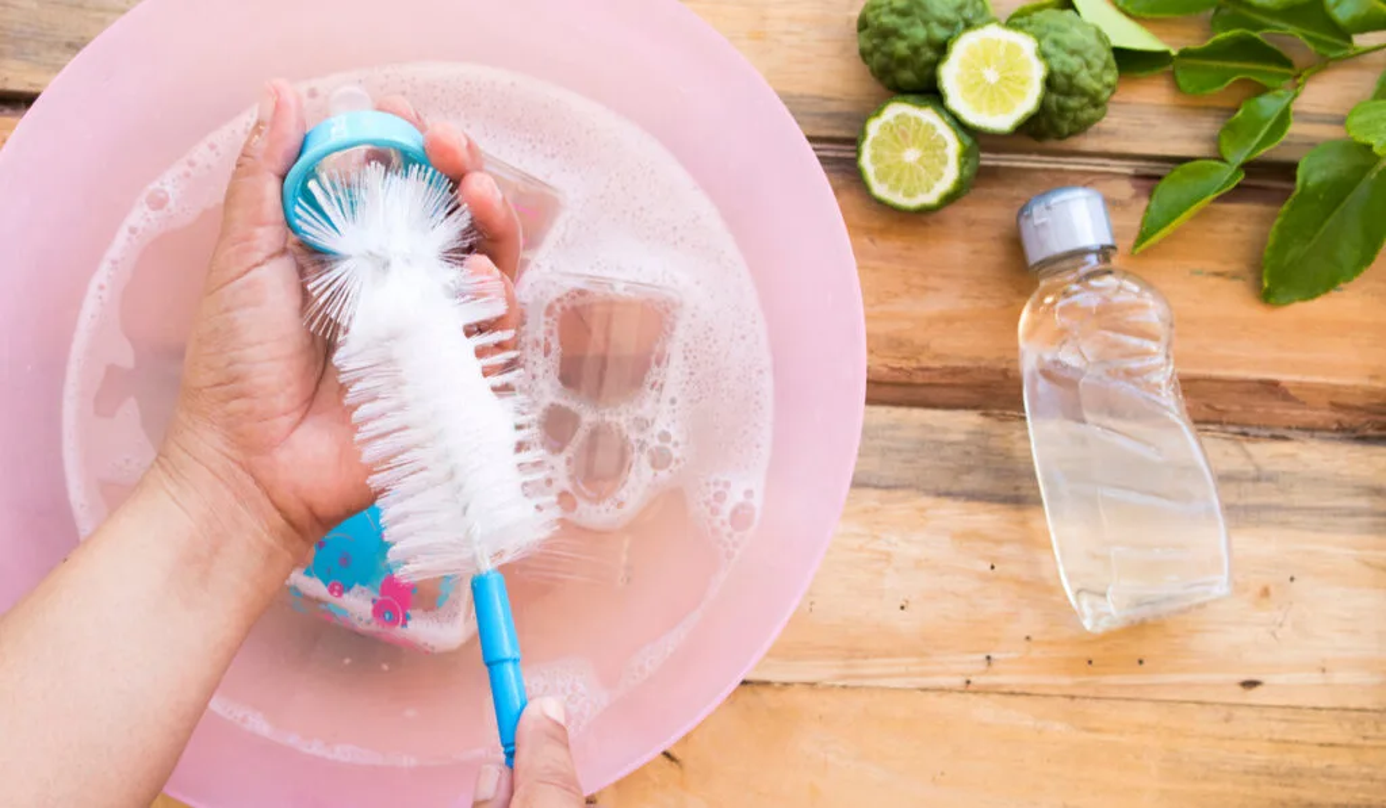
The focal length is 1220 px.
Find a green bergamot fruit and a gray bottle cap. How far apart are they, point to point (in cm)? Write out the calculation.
Green bergamot fruit: pixel (1071, 73), depth: about 42.7 cm
Gray bottle cap: pixel (1063, 223), depth: about 42.1 cm
Gap across the image: about 5.3 cm
Depth gap = 42.7 - 42.1 = 0.6 cm
Total distance = sqrt(gap across the image^2 + depth gap^2) = sqrt(5.3^2 + 0.6^2) = 5.3 cm
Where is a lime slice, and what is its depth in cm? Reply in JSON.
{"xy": [915, 154], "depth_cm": 43.6}
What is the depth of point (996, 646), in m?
0.457
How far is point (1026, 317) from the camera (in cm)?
45.3
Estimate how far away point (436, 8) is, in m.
0.426
